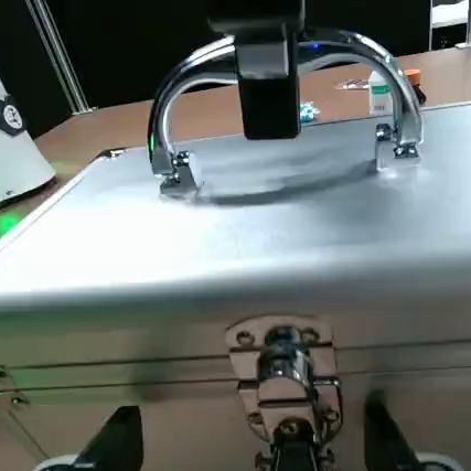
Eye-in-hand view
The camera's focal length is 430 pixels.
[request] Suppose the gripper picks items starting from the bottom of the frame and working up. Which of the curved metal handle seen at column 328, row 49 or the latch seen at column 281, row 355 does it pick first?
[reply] The latch.
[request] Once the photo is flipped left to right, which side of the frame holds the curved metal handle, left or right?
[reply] Left.
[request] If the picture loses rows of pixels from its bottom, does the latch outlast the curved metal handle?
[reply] No.
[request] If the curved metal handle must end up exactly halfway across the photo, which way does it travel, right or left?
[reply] Left.
